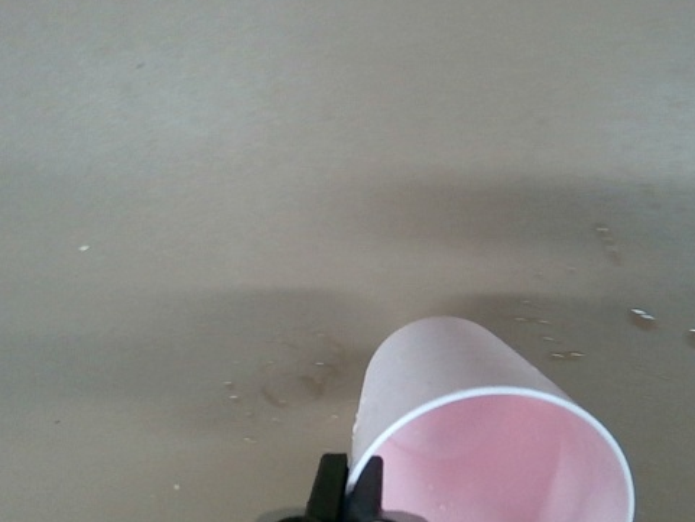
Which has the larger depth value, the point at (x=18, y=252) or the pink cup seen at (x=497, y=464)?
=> point at (x=18, y=252)
